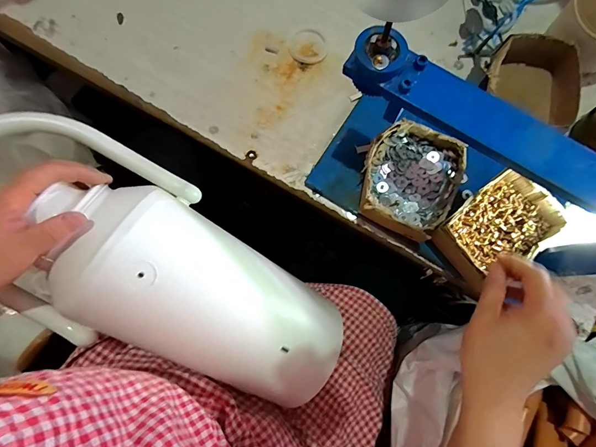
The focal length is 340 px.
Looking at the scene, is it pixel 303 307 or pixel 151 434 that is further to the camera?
pixel 303 307

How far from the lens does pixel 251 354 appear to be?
37.9cm

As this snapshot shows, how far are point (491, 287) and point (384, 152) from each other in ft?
0.709

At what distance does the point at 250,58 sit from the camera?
1.714ft

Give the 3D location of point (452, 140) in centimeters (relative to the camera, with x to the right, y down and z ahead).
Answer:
(19.8, -10.5, 41.6)

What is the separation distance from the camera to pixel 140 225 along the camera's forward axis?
1.075ft

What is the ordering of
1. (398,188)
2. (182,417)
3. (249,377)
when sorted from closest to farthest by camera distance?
(182,417)
(249,377)
(398,188)

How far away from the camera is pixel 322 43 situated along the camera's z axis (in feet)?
1.703

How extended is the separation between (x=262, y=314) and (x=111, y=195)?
0.199 metres

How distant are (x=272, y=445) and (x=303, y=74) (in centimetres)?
49.7

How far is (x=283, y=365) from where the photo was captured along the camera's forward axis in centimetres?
39.1

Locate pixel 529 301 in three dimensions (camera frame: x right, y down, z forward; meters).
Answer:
(0.197, 0.067, 0.273)

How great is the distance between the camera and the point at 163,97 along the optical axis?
52.3 centimetres

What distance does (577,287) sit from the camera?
43.0 centimetres

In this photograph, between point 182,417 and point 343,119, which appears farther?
point 343,119

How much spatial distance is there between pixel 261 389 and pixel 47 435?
0.235m

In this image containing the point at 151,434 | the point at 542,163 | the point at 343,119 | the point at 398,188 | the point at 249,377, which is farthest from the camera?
the point at 343,119

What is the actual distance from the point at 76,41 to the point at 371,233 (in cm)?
53.1

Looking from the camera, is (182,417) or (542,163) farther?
(182,417)

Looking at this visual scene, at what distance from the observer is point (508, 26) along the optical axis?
0.509m

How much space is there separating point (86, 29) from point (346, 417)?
700 millimetres

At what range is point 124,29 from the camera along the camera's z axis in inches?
21.58

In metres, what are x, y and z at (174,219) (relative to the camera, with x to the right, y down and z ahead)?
(-0.122, -0.004, 0.352)
